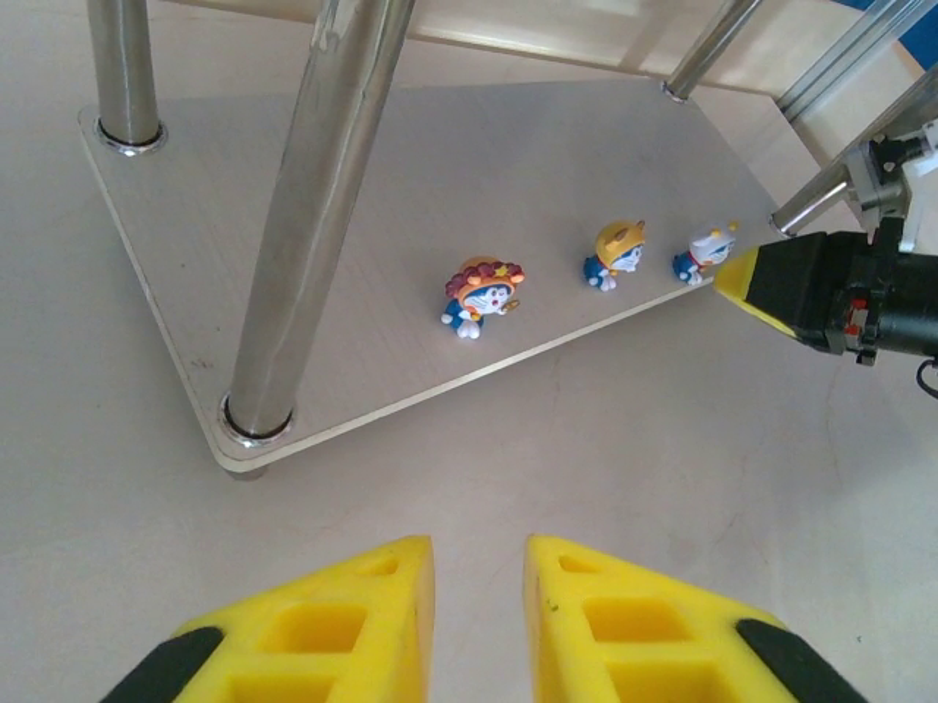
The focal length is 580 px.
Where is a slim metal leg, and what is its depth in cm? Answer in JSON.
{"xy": [359, 32], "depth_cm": 9.6}
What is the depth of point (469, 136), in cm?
38.3
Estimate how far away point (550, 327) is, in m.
0.331
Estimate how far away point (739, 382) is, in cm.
47.6
